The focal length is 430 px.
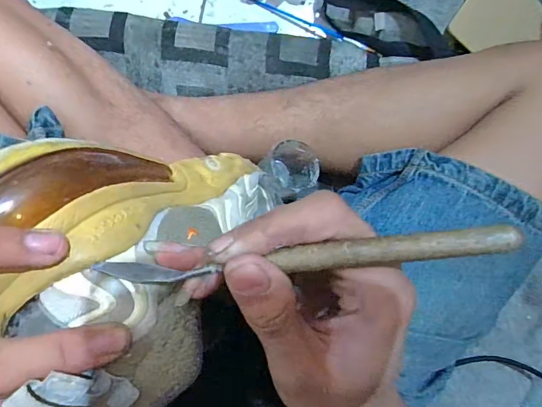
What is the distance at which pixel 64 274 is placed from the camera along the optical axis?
0.538ft

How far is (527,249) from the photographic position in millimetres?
362

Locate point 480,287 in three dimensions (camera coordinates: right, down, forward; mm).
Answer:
(177, 71, 361)

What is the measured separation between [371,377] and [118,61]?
42.7cm

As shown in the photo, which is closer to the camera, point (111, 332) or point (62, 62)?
point (111, 332)

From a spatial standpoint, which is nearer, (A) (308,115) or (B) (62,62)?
(B) (62,62)

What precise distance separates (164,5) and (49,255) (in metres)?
0.417

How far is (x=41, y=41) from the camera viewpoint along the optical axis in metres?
0.346

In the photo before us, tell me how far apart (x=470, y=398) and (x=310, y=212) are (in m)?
0.431

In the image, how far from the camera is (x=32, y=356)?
14.5 centimetres

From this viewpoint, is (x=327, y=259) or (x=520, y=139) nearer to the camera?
(x=327, y=259)

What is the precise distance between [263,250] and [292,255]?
0.44 inches

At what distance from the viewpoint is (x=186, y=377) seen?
16.9cm

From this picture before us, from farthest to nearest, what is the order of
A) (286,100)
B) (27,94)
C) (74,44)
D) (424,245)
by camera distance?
(286,100), (74,44), (27,94), (424,245)

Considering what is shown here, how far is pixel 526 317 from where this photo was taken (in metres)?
0.480

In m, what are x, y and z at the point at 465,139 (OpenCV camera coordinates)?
(0.178, -0.058, 0.391)

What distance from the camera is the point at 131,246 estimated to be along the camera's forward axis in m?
0.181

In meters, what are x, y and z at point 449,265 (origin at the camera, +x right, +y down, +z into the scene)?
(0.149, 0.052, 0.357)

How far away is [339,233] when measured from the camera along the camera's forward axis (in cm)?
15.5

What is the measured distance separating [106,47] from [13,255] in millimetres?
377

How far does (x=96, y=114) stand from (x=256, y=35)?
0.654ft

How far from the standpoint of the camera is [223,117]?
1.432 feet

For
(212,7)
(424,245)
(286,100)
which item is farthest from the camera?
(212,7)
